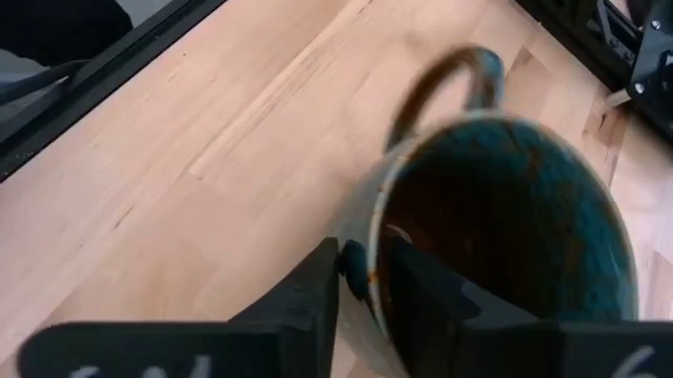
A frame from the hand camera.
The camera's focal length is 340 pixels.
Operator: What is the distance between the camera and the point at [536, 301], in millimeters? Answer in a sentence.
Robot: In camera coordinates, the point at [536, 301] has a depth of 131mm.
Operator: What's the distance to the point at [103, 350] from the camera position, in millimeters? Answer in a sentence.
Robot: In this image, the depth of the point at [103, 350] is roughly 35mm.
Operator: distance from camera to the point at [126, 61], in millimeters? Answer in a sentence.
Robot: The distance between the lens and the point at [126, 61] is 184mm.
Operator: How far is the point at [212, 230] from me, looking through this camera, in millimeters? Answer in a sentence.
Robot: The distance from the camera to the point at [212, 230] is 178mm.
